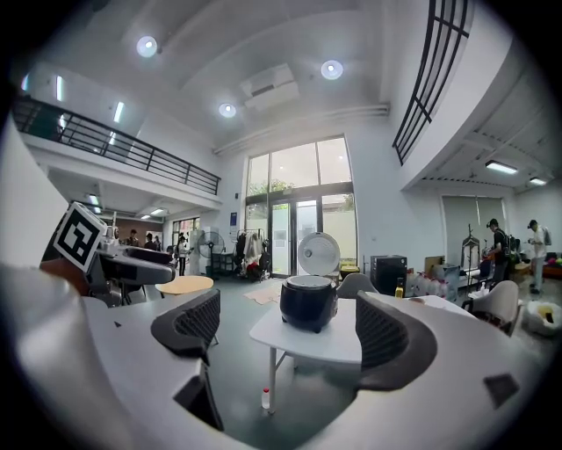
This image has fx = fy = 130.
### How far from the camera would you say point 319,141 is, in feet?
13.7

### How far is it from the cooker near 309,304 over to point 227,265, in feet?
15.8

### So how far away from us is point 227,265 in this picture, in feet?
15.4

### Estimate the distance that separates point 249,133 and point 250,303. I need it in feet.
18.5

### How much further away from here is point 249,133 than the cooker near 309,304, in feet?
12.9

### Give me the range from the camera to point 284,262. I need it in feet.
14.2

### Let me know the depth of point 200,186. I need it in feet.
15.3

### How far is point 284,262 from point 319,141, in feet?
14.5

